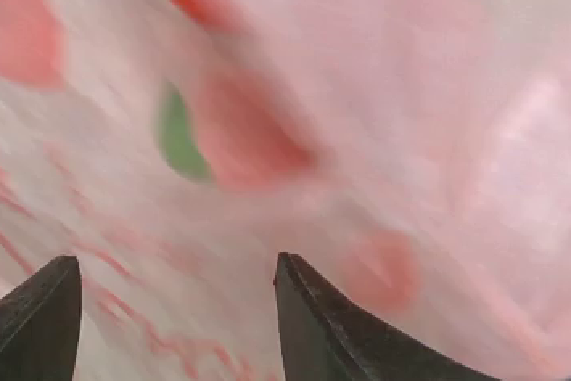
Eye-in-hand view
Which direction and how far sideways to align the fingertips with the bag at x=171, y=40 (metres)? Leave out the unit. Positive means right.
-0.006

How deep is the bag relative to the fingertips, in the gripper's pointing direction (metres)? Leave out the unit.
0.149

